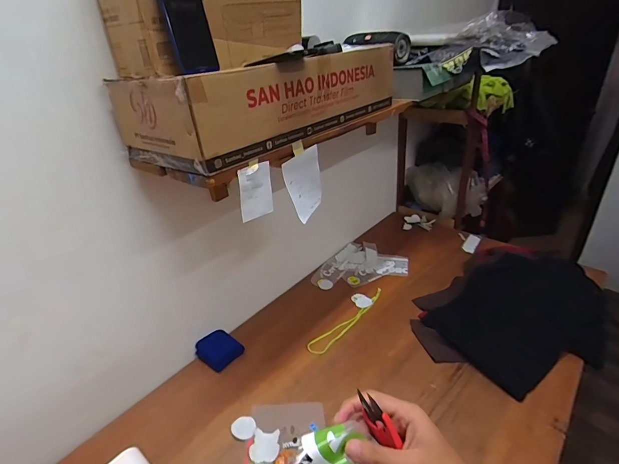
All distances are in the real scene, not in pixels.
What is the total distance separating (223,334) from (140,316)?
25.6cm

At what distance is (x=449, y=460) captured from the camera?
327 millimetres

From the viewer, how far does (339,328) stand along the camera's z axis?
1.17 meters

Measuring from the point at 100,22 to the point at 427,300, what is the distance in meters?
1.20

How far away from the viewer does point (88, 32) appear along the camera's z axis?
0.69m

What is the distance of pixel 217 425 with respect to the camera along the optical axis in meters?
0.91

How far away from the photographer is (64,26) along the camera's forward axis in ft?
2.23

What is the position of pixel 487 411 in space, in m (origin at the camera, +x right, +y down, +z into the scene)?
(0.446, 0.451, 0.890)

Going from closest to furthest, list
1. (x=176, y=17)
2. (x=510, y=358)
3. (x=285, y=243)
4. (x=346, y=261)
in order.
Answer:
(x=176, y=17) < (x=510, y=358) < (x=285, y=243) < (x=346, y=261)

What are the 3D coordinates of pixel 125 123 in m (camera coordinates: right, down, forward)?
(-0.366, -0.216, 0.707)

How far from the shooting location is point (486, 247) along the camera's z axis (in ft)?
4.86

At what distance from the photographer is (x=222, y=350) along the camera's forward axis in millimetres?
1095

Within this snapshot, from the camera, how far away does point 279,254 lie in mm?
1296

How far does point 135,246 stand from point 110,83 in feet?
1.56

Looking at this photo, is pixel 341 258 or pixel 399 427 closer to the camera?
pixel 399 427

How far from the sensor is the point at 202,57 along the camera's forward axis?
24.47 inches

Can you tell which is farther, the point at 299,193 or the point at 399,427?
the point at 299,193

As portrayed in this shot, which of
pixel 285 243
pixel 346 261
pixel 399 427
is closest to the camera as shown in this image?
pixel 399 427

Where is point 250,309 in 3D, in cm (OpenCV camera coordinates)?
(-19.8, 26.0, 119.2)

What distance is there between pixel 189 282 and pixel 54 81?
610 millimetres

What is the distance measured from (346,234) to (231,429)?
0.93 meters

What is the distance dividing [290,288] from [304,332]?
0.24 meters

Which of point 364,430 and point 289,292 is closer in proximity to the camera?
point 364,430
